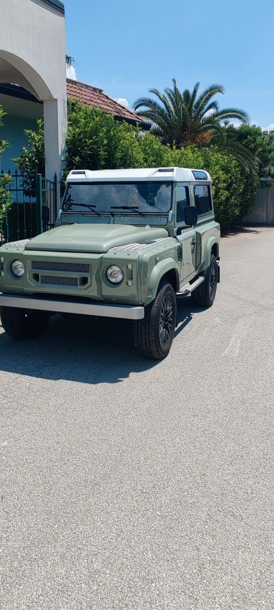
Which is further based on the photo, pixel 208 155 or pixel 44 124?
pixel 208 155

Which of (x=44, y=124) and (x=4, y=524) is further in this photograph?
(x=44, y=124)

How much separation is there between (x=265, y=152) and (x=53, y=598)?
2441 centimetres

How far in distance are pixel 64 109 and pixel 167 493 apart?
8.68 meters

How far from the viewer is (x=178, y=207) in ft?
20.7

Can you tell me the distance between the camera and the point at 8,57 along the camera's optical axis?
8.68 meters

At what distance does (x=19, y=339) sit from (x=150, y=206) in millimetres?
2171

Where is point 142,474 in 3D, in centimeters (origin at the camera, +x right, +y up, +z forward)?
(3, -105, 344)

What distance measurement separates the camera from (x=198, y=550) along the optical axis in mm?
2789

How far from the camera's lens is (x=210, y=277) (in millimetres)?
7954

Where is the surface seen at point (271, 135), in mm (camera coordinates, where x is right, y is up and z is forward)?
(7116, 8938, 27118)

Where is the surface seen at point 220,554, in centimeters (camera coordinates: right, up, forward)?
(41, -121, 277)

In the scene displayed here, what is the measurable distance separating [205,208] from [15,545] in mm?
6065

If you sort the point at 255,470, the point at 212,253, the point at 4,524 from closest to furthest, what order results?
the point at 4,524 < the point at 255,470 < the point at 212,253

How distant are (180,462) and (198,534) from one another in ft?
2.32

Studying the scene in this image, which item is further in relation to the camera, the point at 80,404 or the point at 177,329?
the point at 177,329

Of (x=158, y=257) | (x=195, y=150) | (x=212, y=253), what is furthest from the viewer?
(x=195, y=150)

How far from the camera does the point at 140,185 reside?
627 centimetres

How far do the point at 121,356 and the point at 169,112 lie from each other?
52.1 ft

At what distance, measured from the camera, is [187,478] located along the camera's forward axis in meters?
3.42

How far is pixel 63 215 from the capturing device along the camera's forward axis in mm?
6495

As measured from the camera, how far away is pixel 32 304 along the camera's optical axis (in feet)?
17.0

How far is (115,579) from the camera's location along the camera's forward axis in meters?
2.58
